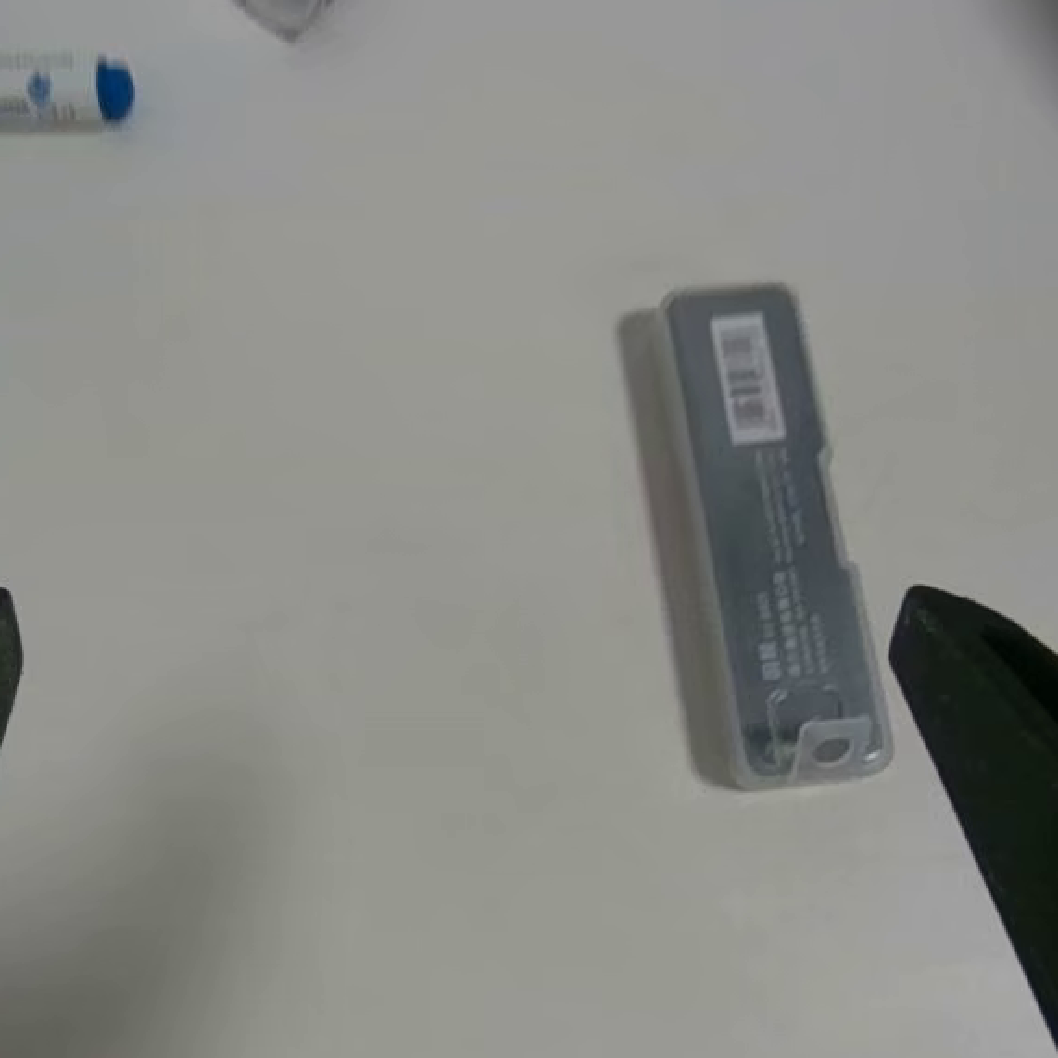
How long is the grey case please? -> 12.4 cm
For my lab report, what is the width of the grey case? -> 3.4 cm
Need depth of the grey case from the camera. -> 28.5 cm
